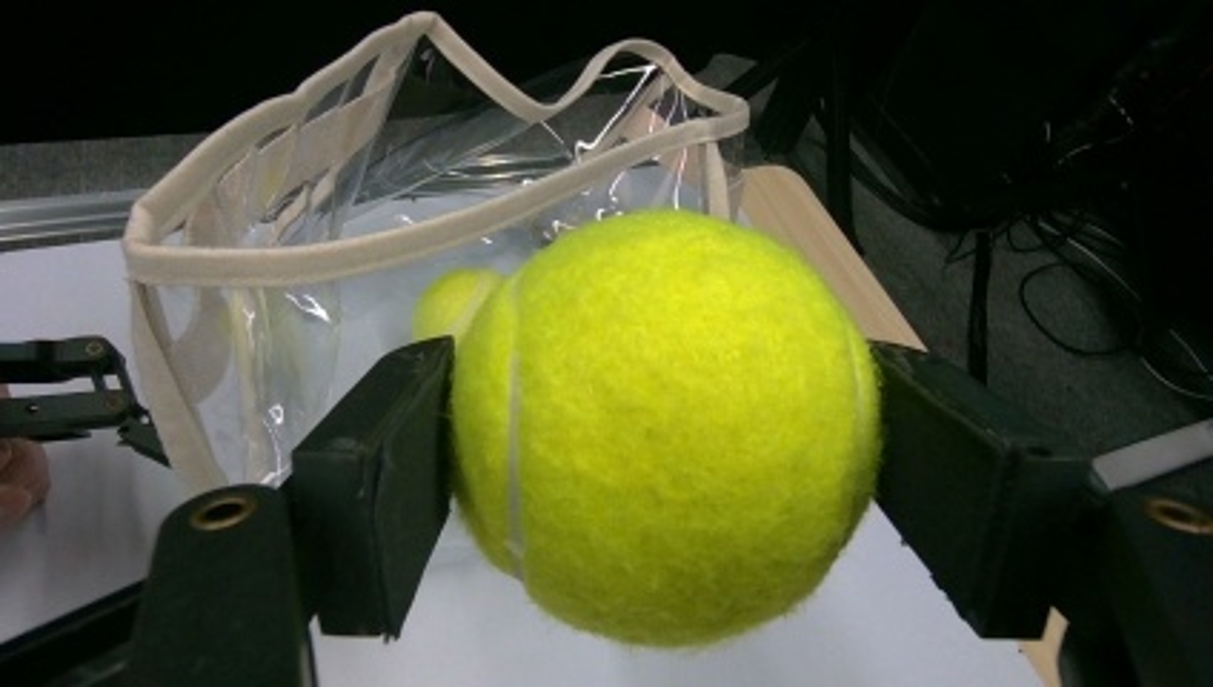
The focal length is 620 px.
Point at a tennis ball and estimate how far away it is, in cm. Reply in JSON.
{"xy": [668, 407], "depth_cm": 7.0}
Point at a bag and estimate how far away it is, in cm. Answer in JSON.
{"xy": [399, 176], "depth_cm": 37.7}
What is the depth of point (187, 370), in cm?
17.2
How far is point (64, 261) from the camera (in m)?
0.366
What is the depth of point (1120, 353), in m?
1.411
